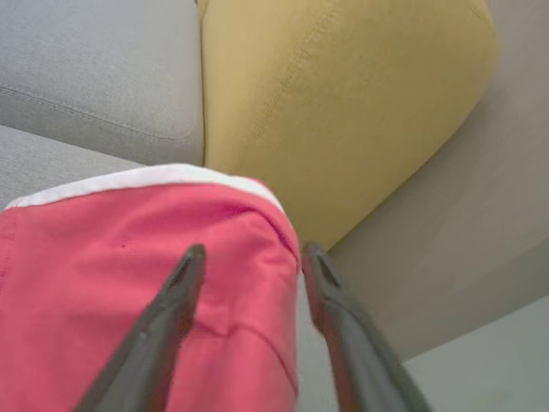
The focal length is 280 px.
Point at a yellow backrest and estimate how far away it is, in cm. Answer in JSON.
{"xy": [328, 91], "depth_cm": 34.0}
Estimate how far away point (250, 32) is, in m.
0.449
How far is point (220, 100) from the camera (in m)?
0.500
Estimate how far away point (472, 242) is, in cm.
38.5
